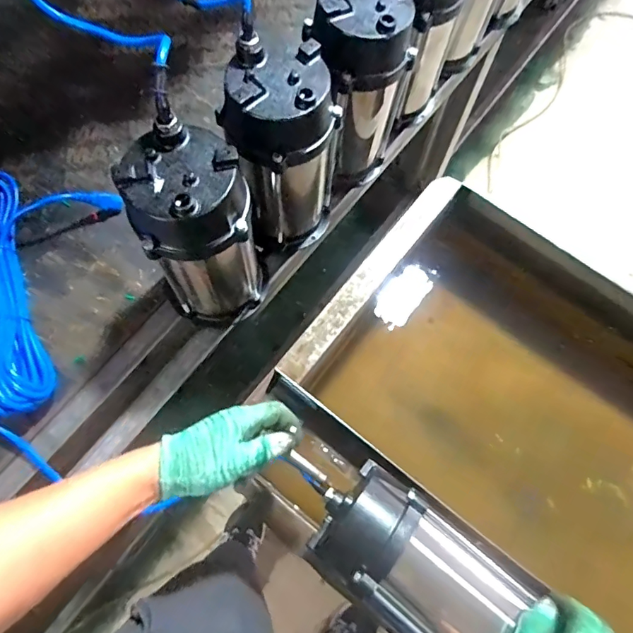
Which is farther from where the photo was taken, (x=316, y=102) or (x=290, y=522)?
(x=290, y=522)

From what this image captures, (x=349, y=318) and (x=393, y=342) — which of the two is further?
(x=393, y=342)

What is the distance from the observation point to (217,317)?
627mm

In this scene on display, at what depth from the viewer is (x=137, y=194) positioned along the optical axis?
419 millimetres

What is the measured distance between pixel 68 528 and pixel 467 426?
0.645 meters

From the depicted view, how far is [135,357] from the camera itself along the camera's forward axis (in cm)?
62.3

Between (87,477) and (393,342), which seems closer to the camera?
(87,477)

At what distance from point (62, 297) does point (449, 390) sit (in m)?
0.659

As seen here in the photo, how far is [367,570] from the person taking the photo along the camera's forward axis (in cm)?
44.2

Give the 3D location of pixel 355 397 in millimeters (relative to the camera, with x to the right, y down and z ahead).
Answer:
(77, 158, 891)

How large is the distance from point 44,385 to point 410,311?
0.604 metres

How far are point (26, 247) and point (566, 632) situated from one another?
80.2 cm

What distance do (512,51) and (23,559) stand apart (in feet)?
7.291

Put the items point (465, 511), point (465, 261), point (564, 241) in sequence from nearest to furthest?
point (465, 511) → point (465, 261) → point (564, 241)

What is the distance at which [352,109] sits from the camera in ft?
1.931

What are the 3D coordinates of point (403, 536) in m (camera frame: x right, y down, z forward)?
(0.085, 0.215, 0.444)

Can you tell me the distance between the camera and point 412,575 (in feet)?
1.560

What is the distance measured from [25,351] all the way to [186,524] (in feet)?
2.783

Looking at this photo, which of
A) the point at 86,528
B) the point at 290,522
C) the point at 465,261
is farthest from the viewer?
the point at 465,261

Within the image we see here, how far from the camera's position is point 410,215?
27.91 inches

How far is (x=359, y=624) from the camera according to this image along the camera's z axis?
1.131 metres

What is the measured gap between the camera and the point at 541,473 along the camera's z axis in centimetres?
76.5

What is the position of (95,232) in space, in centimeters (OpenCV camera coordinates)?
(-33.5, -12.7, 68.8)
